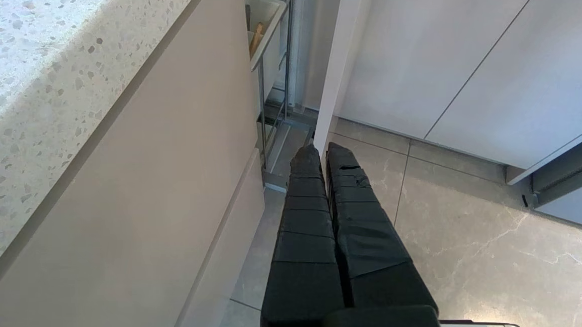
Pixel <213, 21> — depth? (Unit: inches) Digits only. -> 11.2
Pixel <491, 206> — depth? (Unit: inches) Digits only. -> 39.4
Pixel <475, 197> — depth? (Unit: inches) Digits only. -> 39.8
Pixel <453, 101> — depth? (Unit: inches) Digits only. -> 32.7
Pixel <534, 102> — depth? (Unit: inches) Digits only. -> 29.6
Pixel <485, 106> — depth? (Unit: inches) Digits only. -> 31.7
